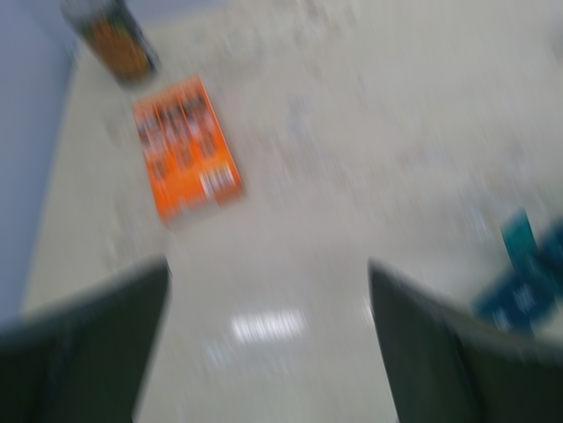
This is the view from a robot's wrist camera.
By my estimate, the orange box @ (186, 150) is 405 millimetres from the camera.
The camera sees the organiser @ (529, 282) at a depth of 279 millimetres.
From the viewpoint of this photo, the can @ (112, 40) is 440 millimetres away.
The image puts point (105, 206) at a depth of 427 millimetres.
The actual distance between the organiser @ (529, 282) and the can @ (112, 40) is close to 535 millimetres.
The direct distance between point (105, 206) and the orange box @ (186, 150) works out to 128 millimetres.
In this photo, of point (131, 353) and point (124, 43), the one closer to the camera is point (131, 353).
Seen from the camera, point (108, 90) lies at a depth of 517 millimetres.
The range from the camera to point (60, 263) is 406 millimetres.
